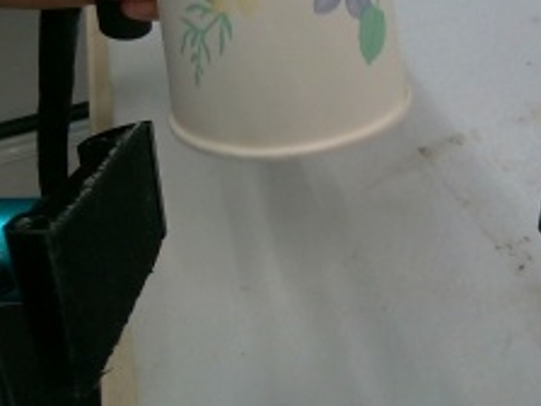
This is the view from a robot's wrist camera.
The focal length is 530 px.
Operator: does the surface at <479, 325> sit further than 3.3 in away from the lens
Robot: Yes.
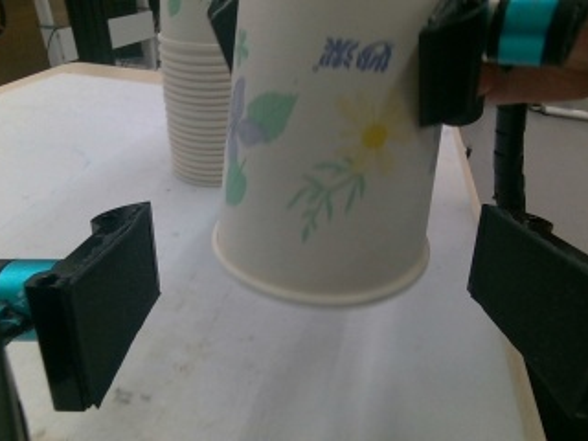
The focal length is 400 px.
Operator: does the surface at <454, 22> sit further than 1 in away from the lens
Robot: Yes.
